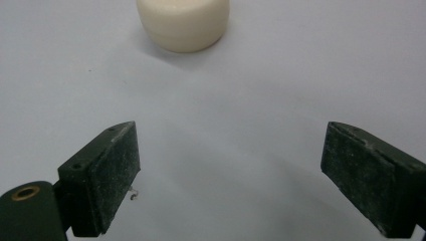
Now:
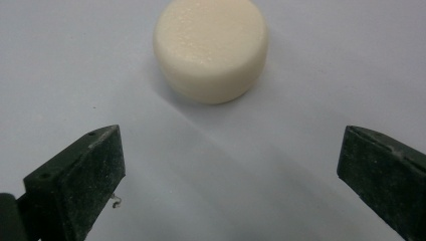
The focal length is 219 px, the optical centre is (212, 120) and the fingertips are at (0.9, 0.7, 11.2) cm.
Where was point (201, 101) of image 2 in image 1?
[181, 50]
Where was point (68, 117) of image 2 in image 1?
[68, 81]
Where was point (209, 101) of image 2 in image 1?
[189, 48]
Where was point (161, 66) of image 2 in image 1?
[143, 18]
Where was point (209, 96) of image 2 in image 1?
[188, 39]
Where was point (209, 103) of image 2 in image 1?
[189, 51]
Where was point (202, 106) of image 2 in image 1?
[183, 56]
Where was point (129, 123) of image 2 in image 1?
[122, 77]
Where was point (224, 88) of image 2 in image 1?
[199, 27]
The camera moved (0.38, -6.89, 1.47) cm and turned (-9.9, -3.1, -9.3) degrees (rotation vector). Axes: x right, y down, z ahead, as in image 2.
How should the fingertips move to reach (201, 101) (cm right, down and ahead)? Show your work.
Same point in image 1: (181, 50)
Lens distortion: small
With the camera's turn undone = (181, 50) rotated by (9.9, 3.1, 9.3) degrees = (207, 2)
Disparity in y = 2 − 101 = -99 px
Pixels from centre = 2 − 120 = -118 px
Depth = (focal length × move down − pixels from centre × move ahead) / disparity = (219 × (-6.89) − (-118) × 1.47) / (-99) = (-1508.91 − (-173.46)) / (-99) = -1335.45 / (-99) = 13.5 cm
Right of the camera = (x − centre x) × depth / focal length = (201 − 212) × 13.5 / 219 = -0.7 cm
Down from the camera = (y − centre y) × depth / focal length = (101 − 120) × 13.5 / 219 = -1.2 cm
Offset = (right, down, depth) − fingertips = (-0.7, -1.2, 13.5) − (0.9, 0.7, 11.2) = (-1.6, -1.9, 2.3) cm
Between the fingers? no
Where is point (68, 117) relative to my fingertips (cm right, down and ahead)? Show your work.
Same point in image 1: (68, 81)
Lens distortion: small
With the camera's turn undone = (68, 81) rotated by (9.9, 3.1, 9.3) degrees = (88, 20)
Disparity in y = 20 − 117 = -97 px
Pixels from centre = 20 − 120 = -100 px
Depth = (focal length × move down − pixels from centre × move ahead) / disparity = (219 × (-6.89) − (-100) × 1.47) / (-97) = (-1508.91 − (-147)) / (-97) = -1361.91 / (-97) = 14.0 cm
Right of the camera = (x − centre x) × depth / focal length = (68 − 212) × 14.0 / 219 = -9.2 cm
Down from the camera = (y − centre y) × depth / focal length = (117 − 120) × 14.0 / 219 = -0.2 cm
Offset = (right, down, depth) − fingertips = (-9.2, -0.2, 14.0) − (0.9, 0.7, 11.2) = (-10.1, -0.9, 2.8) cm
Between the fingers? no
